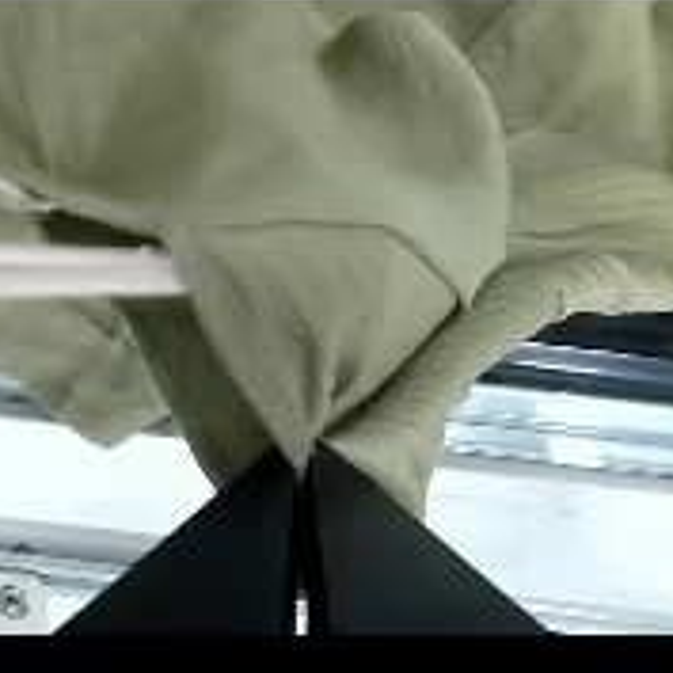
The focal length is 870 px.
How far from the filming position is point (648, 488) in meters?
0.444

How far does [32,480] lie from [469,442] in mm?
229

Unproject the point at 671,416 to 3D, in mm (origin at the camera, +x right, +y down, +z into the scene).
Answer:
(162, 39, 430)

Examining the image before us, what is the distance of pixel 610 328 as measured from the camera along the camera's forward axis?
412 millimetres

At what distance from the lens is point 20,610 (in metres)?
0.481

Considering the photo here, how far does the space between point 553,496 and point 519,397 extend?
0.059 metres

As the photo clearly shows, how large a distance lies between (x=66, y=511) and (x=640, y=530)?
0.300 metres

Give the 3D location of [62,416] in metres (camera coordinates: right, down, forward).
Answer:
(-0.135, 0.039, 0.424)

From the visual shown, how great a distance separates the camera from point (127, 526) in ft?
1.512

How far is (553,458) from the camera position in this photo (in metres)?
0.439

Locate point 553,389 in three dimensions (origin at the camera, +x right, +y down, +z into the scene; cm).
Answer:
(10.5, 2.6, 42.6)

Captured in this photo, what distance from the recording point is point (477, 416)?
0.430 metres

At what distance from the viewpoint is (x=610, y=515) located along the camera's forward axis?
0.450m

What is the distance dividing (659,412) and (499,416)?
76mm

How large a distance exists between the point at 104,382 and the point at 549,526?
23.7 cm

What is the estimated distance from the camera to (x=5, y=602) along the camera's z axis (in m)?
0.480

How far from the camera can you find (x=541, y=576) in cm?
46.3

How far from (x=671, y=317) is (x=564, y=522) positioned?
0.119 m
